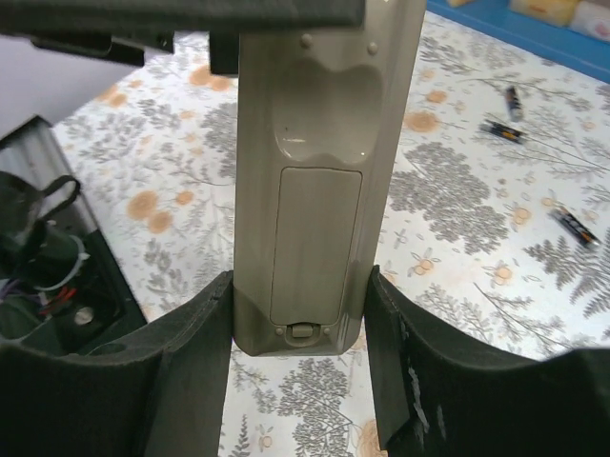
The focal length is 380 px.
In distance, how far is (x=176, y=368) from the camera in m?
0.08

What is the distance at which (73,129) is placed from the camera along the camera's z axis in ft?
1.79

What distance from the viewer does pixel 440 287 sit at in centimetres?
31.1

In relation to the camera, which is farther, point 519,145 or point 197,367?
point 519,145

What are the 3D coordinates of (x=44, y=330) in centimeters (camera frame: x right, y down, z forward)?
(-27.1, 10.2, 38.5)

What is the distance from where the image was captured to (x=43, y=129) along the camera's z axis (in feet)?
1.86

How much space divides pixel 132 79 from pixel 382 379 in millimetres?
612

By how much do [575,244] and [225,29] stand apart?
33.4cm

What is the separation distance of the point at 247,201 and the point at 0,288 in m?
0.45

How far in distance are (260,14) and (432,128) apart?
0.36 meters

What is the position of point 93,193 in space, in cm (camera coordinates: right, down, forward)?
(-26.7, -4.9, 46.9)

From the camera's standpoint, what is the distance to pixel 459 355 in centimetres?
6.9

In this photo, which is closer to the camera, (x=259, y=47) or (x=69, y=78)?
(x=259, y=47)

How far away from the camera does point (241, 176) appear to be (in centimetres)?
11.1

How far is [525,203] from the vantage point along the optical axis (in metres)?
0.33

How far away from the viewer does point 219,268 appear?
0.37m

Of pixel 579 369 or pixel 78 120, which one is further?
pixel 78 120

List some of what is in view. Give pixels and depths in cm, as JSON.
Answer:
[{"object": "remote control", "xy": [315, 190], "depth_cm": 11.1}]
